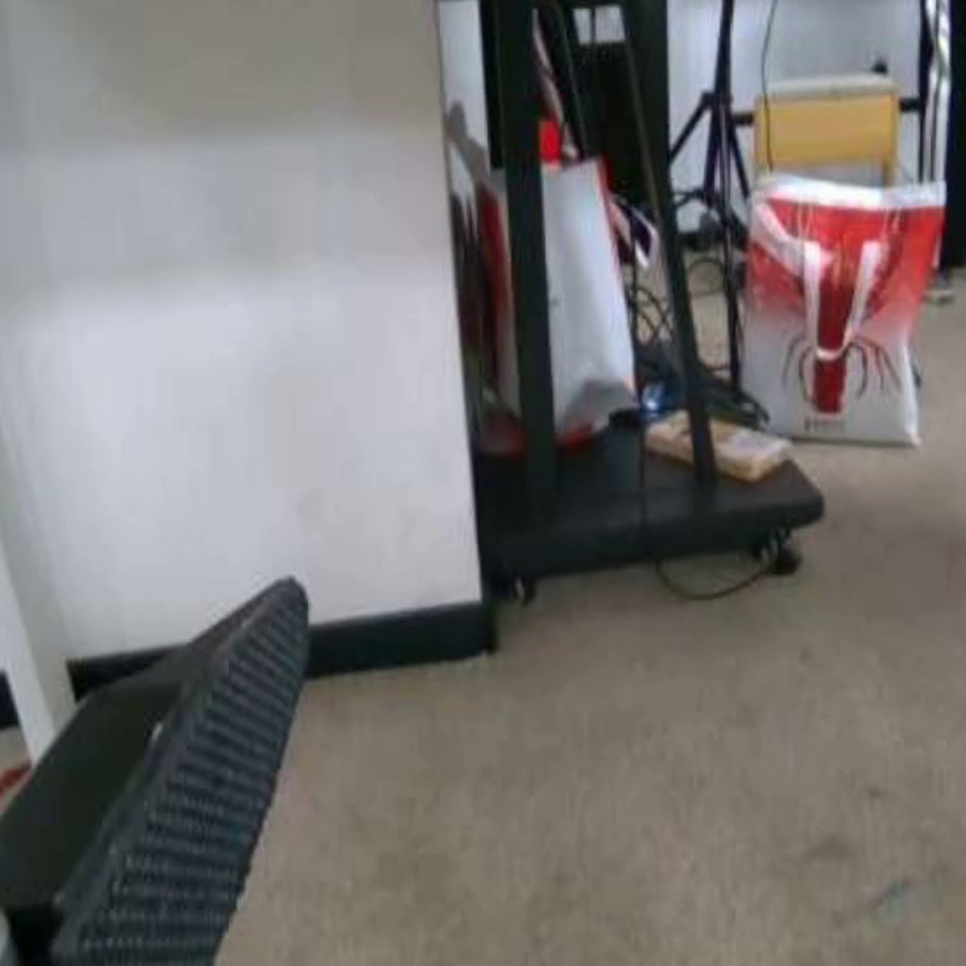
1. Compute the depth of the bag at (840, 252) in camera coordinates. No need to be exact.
Approx. 1.3 meters
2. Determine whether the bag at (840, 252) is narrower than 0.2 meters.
No
